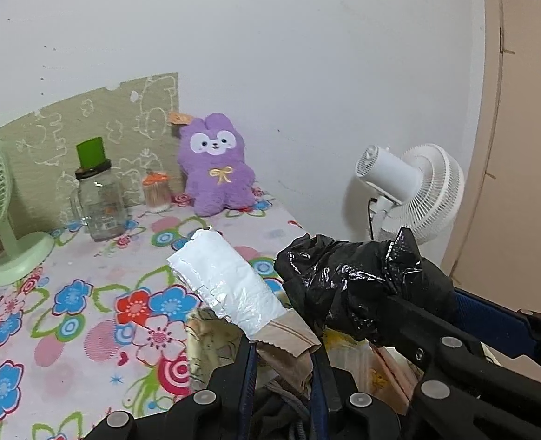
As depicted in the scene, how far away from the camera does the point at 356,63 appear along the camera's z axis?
0.66 m

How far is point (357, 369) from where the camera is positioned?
0.574 ft

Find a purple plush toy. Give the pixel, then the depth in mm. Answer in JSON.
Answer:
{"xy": [216, 164], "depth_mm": 524}

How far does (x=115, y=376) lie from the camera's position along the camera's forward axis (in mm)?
232

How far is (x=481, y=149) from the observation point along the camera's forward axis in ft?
2.83

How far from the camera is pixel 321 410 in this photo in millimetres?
68

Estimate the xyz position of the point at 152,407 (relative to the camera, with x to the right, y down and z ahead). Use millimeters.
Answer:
(-112, 166, 204)

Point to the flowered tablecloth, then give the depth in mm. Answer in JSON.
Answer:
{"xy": [44, 317], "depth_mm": 298}

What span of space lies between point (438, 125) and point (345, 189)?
1.438ft

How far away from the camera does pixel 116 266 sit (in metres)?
0.40

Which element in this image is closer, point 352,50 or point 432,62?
point 352,50

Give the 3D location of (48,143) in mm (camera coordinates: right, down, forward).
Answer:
(-475, -190, 466)

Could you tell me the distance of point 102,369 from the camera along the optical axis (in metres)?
0.24

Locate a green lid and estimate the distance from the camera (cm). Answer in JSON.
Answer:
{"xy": [91, 154], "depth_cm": 41.7}

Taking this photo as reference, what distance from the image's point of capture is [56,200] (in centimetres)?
52.2

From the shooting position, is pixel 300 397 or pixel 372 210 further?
pixel 372 210

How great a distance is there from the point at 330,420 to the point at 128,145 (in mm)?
629

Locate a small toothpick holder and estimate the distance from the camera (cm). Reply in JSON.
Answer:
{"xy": [158, 192], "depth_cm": 54.3}

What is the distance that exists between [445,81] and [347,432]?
3.484 feet

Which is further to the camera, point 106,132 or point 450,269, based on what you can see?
point 450,269

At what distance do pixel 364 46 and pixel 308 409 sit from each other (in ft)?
2.62

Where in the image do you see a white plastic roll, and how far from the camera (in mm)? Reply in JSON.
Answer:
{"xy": [225, 280], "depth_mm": 116}
